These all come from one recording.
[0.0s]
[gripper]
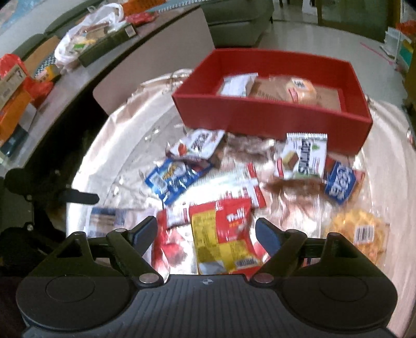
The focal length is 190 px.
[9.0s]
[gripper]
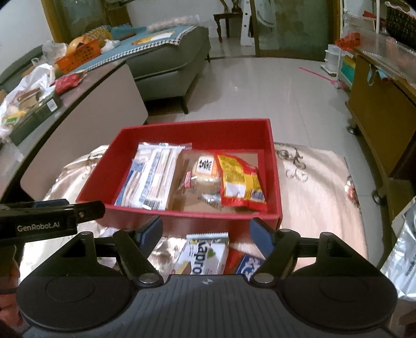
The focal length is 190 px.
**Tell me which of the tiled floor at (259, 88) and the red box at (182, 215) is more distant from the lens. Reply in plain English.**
Between the red box at (182, 215) and the tiled floor at (259, 88), the one that lies farther from the camera is the tiled floor.

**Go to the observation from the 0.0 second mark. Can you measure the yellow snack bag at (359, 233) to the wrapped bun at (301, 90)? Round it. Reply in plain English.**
The straight-line distance between the yellow snack bag at (359, 233) and the wrapped bun at (301, 90) is 0.22 m.

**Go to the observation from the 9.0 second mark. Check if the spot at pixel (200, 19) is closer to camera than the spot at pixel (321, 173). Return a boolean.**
false

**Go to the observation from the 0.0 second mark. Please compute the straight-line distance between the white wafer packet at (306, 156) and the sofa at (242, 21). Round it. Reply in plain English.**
The actual distance between the white wafer packet at (306, 156) and the sofa at (242, 21) is close to 0.80 m.

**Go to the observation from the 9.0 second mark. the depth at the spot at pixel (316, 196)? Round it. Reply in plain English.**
The picture puts the spot at pixel (316, 196) at a depth of 0.26 m.

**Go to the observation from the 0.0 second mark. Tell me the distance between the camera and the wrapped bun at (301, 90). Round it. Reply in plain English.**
The wrapped bun at (301, 90) lies at roughly 0.26 m from the camera.

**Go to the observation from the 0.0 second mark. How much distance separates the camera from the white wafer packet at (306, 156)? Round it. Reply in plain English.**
Measured from the camera, the white wafer packet at (306, 156) is 0.20 m away.

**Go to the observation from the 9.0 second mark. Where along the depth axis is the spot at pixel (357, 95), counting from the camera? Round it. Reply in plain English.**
Relative to the camera, the spot at pixel (357, 95) sits at a depth of 0.54 m.

